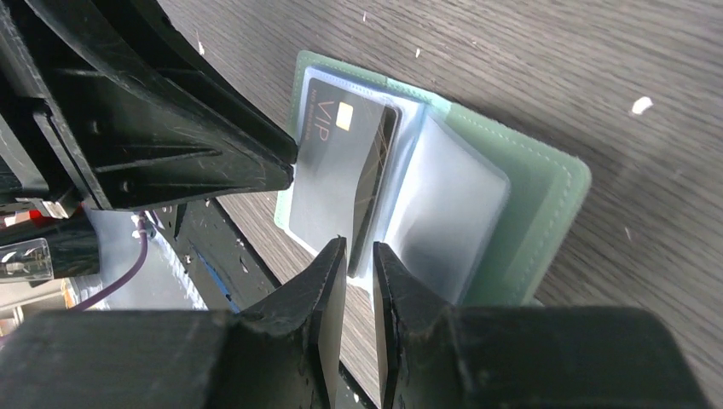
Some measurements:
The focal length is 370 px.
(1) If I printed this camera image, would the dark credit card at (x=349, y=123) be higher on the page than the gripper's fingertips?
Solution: yes
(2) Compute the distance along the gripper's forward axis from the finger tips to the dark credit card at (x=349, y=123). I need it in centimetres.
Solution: approximately 5.2 cm
